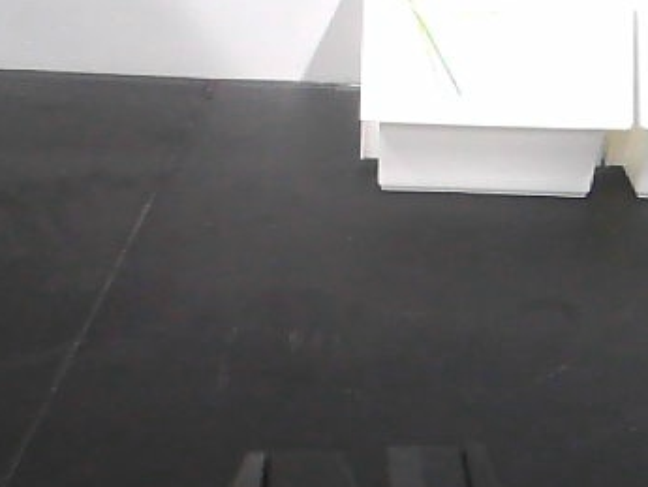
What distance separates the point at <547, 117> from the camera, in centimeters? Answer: Its depth is about 52.0cm.
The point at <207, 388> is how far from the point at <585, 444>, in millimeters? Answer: Estimated: 157mm.
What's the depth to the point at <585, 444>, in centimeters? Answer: Its depth is about 36.2cm.
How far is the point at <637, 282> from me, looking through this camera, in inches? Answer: Roughly 18.6in.
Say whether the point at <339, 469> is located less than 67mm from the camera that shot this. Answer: No
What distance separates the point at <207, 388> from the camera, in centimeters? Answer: Its depth is about 39.4cm.
